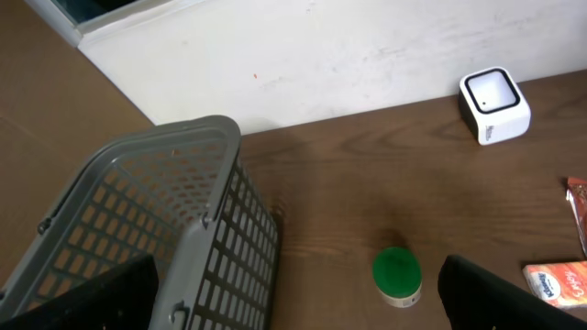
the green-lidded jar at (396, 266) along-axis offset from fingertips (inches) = 9.5
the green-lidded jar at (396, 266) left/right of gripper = right
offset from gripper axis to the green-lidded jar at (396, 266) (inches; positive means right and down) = 5.6, 9.4
